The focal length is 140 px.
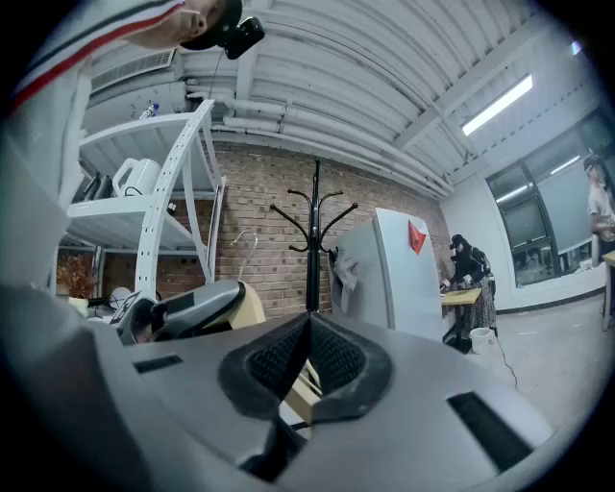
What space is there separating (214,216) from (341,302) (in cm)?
93.7

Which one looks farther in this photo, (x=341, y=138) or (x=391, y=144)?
(x=391, y=144)

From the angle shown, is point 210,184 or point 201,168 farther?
point 210,184

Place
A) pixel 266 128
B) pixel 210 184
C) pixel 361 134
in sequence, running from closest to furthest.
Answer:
pixel 210 184 → pixel 266 128 → pixel 361 134

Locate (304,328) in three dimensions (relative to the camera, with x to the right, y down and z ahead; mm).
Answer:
(-3, 61, 95)

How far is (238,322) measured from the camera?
5.44 inches

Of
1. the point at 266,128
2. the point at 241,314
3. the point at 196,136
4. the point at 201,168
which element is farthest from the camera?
the point at 266,128

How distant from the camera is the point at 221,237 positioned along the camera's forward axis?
954 mm

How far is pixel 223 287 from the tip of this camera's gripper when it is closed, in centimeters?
8.2

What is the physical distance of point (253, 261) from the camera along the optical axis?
99.2 centimetres

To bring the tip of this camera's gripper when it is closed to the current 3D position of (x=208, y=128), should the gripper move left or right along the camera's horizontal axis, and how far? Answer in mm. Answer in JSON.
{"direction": "left", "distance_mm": 480}

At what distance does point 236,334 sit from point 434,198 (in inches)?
152.65

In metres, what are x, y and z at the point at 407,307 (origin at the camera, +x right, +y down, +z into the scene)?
(0.460, 0.300, 0.561)

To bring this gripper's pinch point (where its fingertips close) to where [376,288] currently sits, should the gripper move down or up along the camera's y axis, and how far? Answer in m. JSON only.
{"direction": "down", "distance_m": 0.167}

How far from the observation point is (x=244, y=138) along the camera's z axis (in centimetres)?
124.6

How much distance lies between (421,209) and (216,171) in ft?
9.43

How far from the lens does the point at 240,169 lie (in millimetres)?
1144

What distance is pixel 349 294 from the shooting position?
1.947ft

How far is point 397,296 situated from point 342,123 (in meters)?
1.49

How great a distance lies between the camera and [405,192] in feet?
6.64

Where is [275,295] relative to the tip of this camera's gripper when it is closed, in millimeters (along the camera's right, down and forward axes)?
(-226, 320, 877)

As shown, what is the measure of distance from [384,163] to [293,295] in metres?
1.91

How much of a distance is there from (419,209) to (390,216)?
2085mm

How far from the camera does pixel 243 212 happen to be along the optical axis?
1058mm

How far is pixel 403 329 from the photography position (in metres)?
0.52

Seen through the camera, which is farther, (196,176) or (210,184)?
(210,184)

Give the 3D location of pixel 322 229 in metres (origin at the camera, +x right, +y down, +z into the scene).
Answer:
(0.125, -0.122, 1.261)
